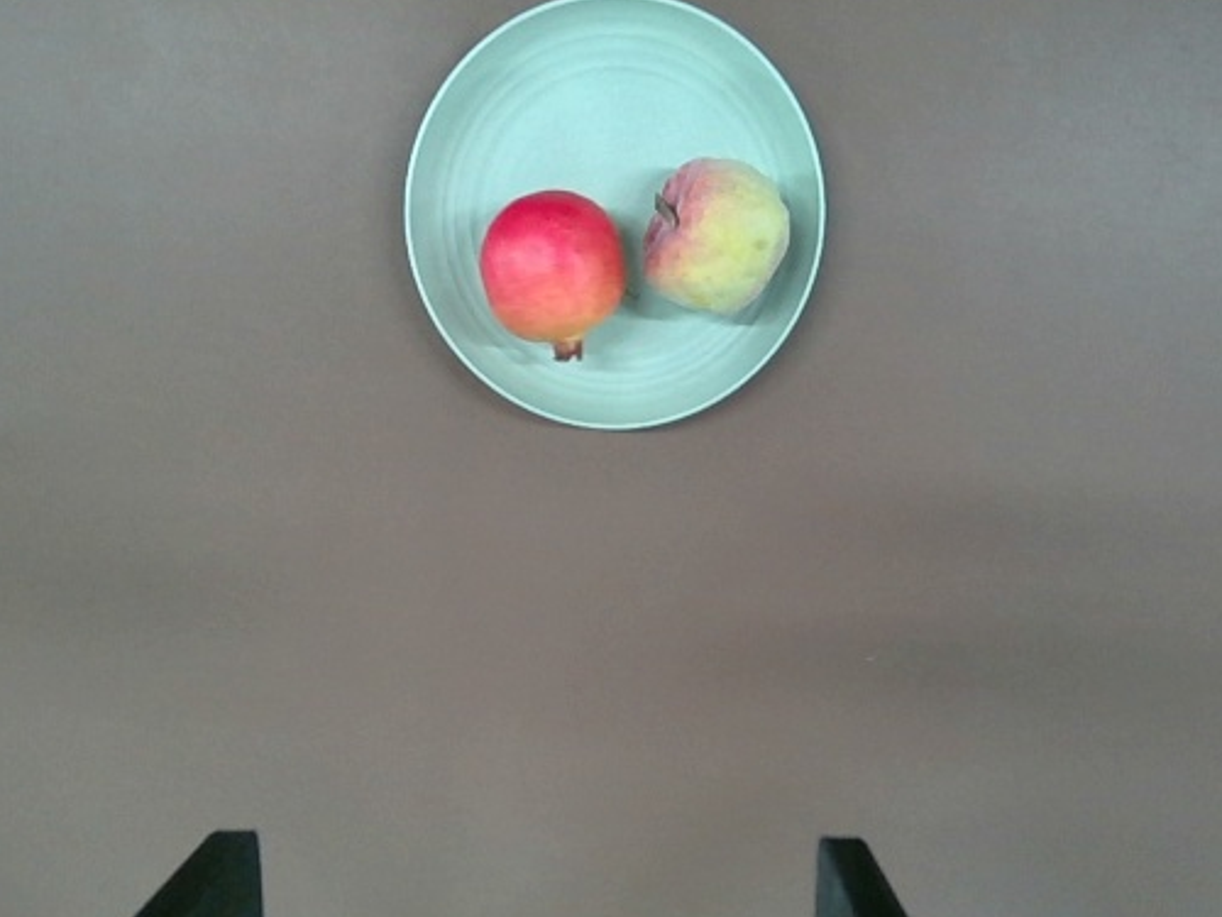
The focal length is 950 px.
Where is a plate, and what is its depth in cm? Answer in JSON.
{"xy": [595, 94], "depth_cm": 51.1}
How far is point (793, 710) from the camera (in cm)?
60.5
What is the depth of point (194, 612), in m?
0.596
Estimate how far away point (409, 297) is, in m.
0.542
